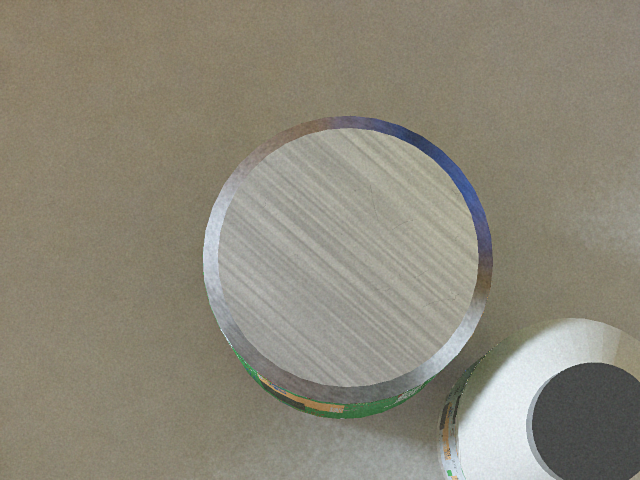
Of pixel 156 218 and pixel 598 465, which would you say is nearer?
pixel 598 465

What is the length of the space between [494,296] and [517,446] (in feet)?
0.402

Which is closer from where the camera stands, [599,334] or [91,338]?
[599,334]

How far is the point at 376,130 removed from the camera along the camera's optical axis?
47.3 cm

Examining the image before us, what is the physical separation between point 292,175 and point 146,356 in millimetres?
126

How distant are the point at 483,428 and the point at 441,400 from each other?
102 mm

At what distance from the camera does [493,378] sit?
0.475 meters

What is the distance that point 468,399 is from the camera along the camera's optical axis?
47.9cm

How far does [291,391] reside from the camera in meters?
0.468

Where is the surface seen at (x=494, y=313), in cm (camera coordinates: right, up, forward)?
(5.4, -2.3, 57.7)

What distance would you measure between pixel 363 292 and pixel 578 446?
2.66 inches

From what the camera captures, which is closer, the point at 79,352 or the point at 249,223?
the point at 249,223

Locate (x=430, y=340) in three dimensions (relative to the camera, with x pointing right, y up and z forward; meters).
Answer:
(0.028, -0.025, 0.466)

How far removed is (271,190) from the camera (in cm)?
47.1

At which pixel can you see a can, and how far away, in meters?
[347, 264], 0.468 meters

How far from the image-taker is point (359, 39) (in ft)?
1.931

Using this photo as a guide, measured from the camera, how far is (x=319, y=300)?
46.7 centimetres

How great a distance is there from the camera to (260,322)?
46.6cm
